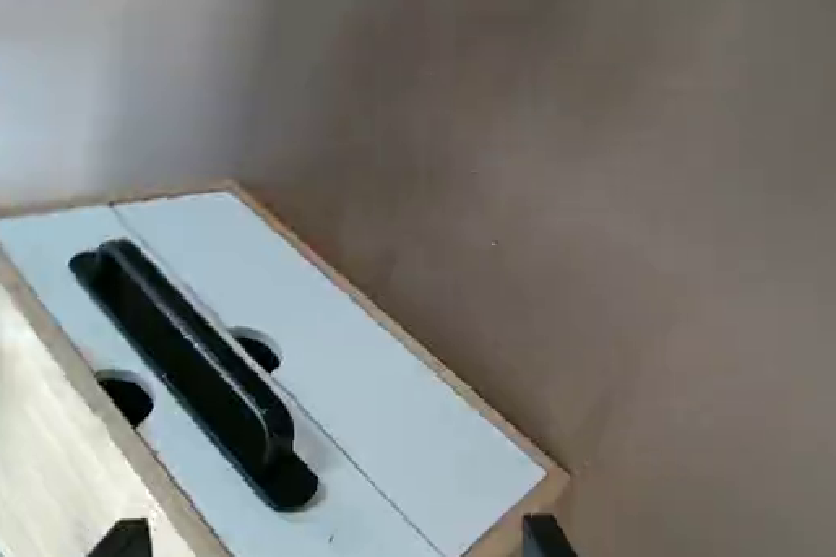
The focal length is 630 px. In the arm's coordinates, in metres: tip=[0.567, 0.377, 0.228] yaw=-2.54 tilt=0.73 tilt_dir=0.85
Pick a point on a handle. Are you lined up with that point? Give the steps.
Handle: pixel (192, 372)
Going straight down, the gripper lands at: (651, 313)
Gap right in the image ≈ -0.168 m
Gap up in the image ≈ -0.025 m
Image right, in the arm's axes = (cos(yaw), sin(yaw)) = (cos(-2.54), sin(-2.54)) = (-0.824, -0.566)
Image up, in the arm's axes = (-sin(yaw), cos(yaw)) = (0.566, -0.824)
Move = gap right × image right + gap up × image up = -0.168 × (-0.824, -0.566) + (-0.025) × (0.566, -0.824) = (0.124, 0.116) m
New position = tip + move = (0.567, 0.377) + (0.124, 0.116) = (0.691, 0.493) m
Distance to move = √(0.124² + 0.116²) = 0.170 m
Lined up (within 0.02 m)? 0.170 ≥ 0.02, so no
